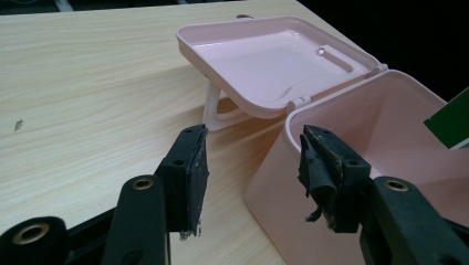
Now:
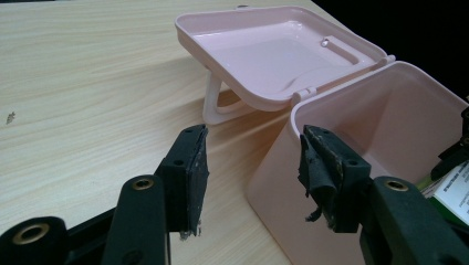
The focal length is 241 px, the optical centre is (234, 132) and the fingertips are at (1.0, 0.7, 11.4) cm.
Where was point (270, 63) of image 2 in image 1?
[267, 72]
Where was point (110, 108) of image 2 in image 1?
[113, 115]
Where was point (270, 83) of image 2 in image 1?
[267, 91]
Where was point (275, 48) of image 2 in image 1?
[273, 57]
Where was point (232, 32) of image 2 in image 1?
[231, 42]
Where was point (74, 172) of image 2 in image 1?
[79, 177]
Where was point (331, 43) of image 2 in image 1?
[326, 52]
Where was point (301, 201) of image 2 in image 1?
[299, 203]
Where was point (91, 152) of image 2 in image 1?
[95, 158]
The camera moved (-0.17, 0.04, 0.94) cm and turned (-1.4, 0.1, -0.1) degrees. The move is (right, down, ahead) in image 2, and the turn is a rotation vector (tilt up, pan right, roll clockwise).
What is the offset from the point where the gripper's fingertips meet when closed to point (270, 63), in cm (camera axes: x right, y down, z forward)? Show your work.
Same point in image 1: (267, 72)
Lens distortion: small
With the camera's turn undone = (267, 72) rotated by (1.4, -0.1, 0.1) degrees = (267, 66)
Disparity in x = 267 − 270 = -3 px, too small to triangulate
Depth ≈ 26.6 cm
Right of the camera = (x − centre x) × depth / focal length = (270 − 234) × 26.6 / 241 = 4.0 cm
Down from the camera = (y − centre y) × depth / focal length = (63 − 132) × 26.6 / 241 = -7.6 cm
From the fingertips = (right, down, depth) − fingertips = (4.0, -7.6, 26.6) − (1.0, 0.7, 11.4) = (3.0, -8.3, 15.2) cm
Between the fingers? no
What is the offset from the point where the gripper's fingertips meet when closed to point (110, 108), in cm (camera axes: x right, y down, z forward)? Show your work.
Same point in image 1: (113, 115)
Lens distortion: small
With the camera's turn undone = (113, 115) rotated by (1.4, -0.1, 0.1) degrees = (112, 109)
Disparity in x = 112 − 110 = 2 px, too small to triangulate
Depth ≈ 28.3 cm
Right of the camera = (x − centre x) × depth / focal length = (110 − 234) × 28.3 / 241 = -14.6 cm
Down from the camera = (y − centre y) × depth / focal length = (108 − 132) × 28.3 / 241 = -2.8 cm
From the fingertips = (right, down, depth) − fingertips = (-14.6, -2.8, 28.3) − (1.0, 0.7, 11.4) = (-15.6, -3.5, 16.9) cm
Between the fingers? no
